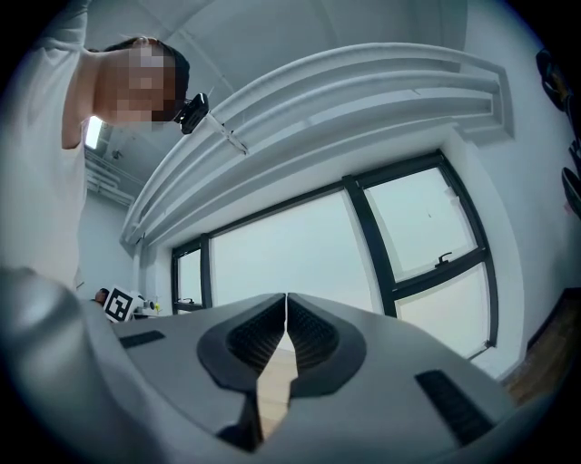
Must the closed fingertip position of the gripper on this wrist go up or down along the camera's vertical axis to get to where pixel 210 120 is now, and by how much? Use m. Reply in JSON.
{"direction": "up", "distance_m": 0.663}

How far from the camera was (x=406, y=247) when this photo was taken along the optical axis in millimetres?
772

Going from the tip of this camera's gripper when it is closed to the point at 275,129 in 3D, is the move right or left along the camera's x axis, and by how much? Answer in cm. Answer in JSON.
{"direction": "left", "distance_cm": 8.2}

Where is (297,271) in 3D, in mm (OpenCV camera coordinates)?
(61, 348, 1058)

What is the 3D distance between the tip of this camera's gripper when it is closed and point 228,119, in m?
0.925

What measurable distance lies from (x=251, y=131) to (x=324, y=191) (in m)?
0.700

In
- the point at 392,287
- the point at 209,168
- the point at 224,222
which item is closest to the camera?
the point at 392,287

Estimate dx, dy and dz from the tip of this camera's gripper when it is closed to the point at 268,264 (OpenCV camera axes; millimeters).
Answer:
(-181, 269, 1068)

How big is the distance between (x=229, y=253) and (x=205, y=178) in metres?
0.796

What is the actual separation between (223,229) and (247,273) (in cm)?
57.0

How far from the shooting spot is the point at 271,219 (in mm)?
1287

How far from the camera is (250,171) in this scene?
3.557 feet

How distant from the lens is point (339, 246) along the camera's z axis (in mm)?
982

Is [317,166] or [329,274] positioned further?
[329,274]

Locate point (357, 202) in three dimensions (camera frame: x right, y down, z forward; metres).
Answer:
(0.487, -0.182, 0.918)

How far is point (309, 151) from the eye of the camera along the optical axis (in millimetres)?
928

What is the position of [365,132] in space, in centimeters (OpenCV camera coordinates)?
(53.6, -67.4, 78.0)

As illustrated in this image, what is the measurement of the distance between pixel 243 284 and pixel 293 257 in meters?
0.570

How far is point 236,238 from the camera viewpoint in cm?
140.3

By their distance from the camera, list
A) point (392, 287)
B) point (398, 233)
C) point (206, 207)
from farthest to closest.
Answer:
point (206, 207)
point (398, 233)
point (392, 287)

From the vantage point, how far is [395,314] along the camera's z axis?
0.631 meters

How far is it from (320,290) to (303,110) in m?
1.206

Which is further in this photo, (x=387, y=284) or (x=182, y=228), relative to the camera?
(x=182, y=228)

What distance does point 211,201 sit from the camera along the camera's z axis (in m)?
1.213

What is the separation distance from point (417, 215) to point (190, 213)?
6.975 ft

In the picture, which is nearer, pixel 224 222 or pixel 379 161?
pixel 379 161

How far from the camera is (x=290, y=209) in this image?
48.62 inches
